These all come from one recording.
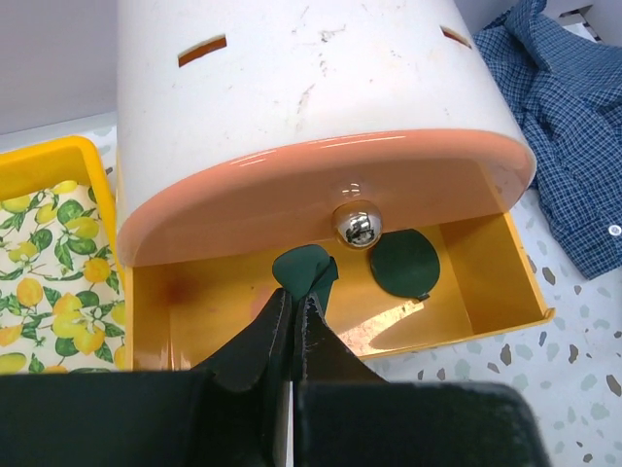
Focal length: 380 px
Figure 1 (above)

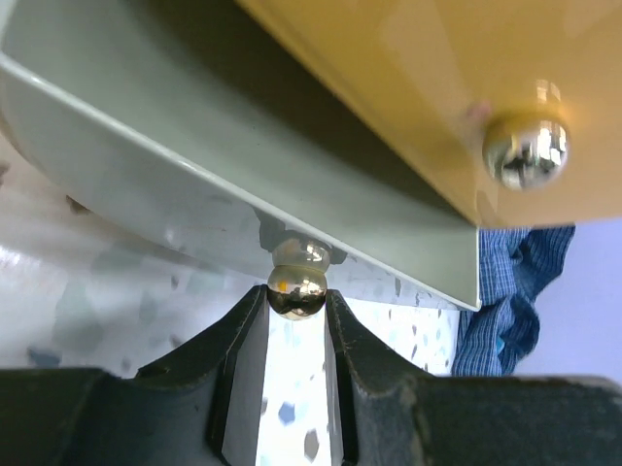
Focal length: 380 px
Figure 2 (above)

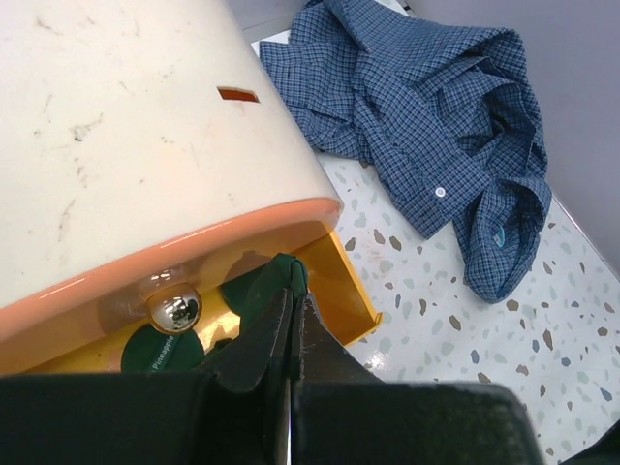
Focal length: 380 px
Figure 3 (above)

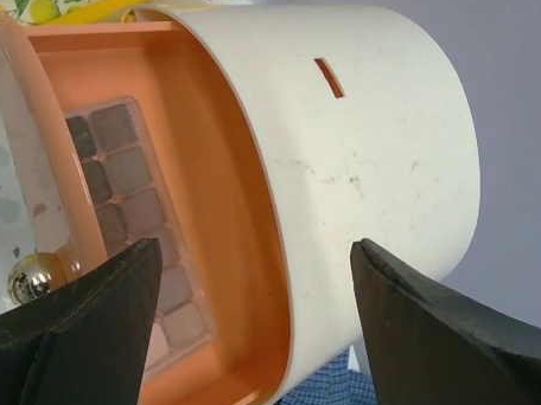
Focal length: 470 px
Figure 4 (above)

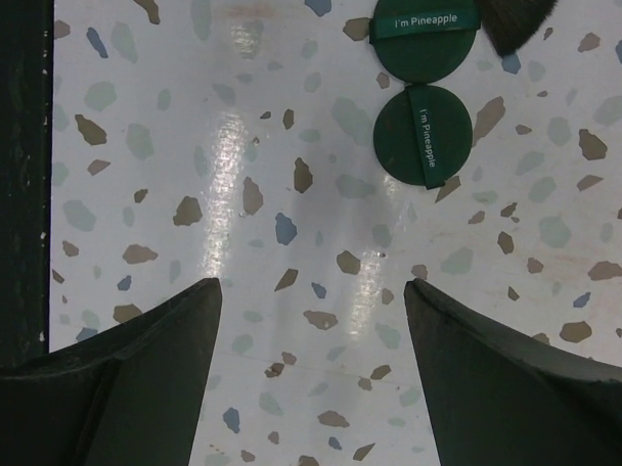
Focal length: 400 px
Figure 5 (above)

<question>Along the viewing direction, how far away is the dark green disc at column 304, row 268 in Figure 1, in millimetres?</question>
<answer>The camera is separated from the dark green disc at column 304, row 268 in Figure 1 by 138 mm.</answer>
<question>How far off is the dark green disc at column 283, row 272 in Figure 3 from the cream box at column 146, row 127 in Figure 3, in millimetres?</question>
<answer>The cream box at column 146, row 127 in Figure 3 and the dark green disc at column 283, row 272 in Figure 3 are 74 mm apart.</answer>
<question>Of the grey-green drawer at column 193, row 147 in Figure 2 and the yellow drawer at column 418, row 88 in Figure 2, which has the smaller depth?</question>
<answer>Between the grey-green drawer at column 193, row 147 in Figure 2 and the yellow drawer at column 418, row 88 in Figure 2, the one more in the foreground is the yellow drawer.</answer>
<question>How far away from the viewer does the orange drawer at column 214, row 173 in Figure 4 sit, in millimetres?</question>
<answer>Seen from the camera, the orange drawer at column 214, row 173 in Figure 4 lies at a depth of 251 mm.</answer>
